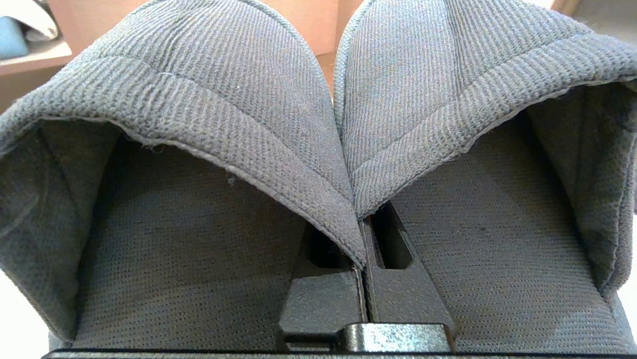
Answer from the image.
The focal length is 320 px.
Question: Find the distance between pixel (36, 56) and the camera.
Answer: 65.7 centimetres

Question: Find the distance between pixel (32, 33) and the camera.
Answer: 67.7 centimetres

